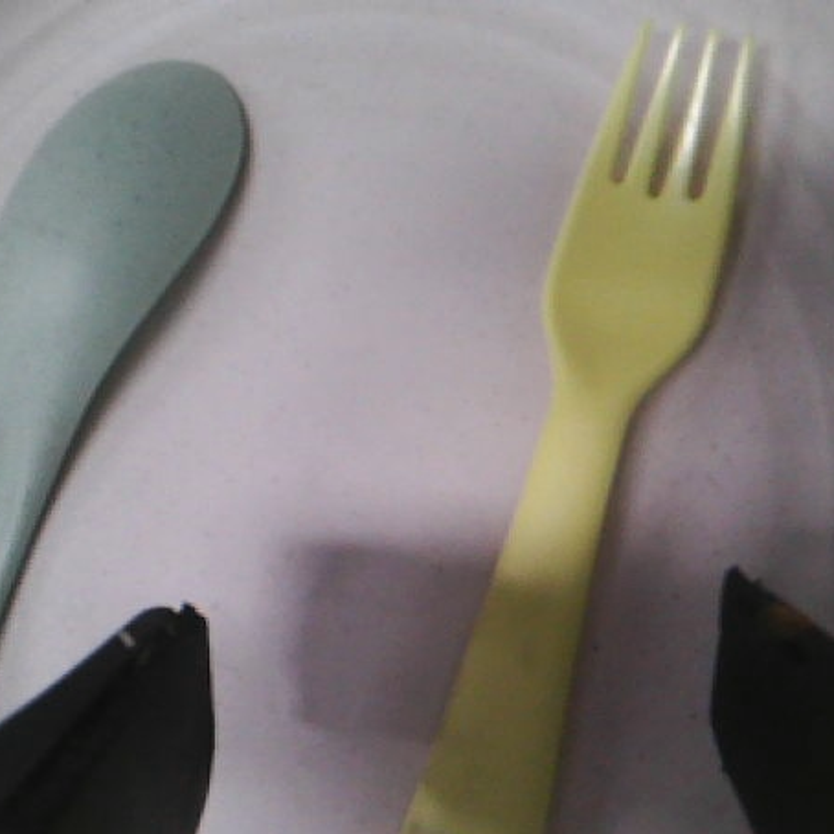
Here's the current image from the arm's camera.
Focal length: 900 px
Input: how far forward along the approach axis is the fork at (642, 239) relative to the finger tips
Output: Roughly 0.044 m.
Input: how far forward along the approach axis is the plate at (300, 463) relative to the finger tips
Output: Roughly 0.045 m.
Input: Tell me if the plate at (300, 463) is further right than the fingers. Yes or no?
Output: No.
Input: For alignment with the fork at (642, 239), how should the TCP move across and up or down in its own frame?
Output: Right 0.028 m, up 0.048 m.
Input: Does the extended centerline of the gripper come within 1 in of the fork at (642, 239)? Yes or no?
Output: No.
